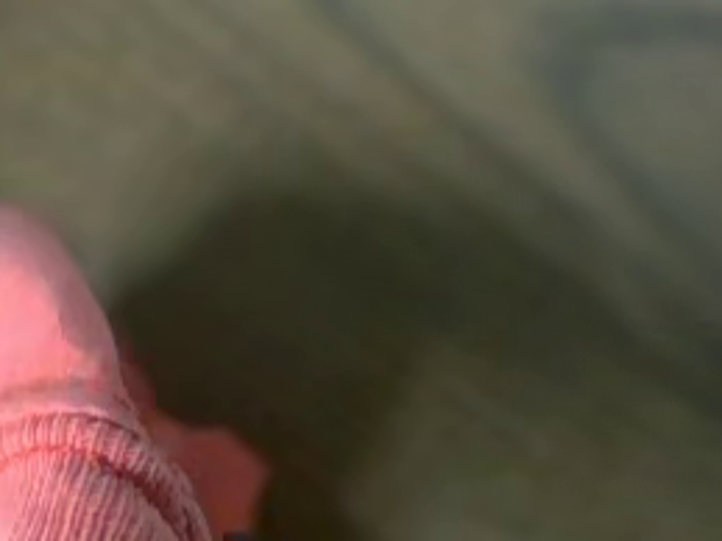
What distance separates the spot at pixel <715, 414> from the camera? 211 mm
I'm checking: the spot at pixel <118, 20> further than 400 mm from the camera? No
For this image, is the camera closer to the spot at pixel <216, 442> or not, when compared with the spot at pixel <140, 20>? Yes
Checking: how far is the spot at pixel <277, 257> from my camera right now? 216 mm
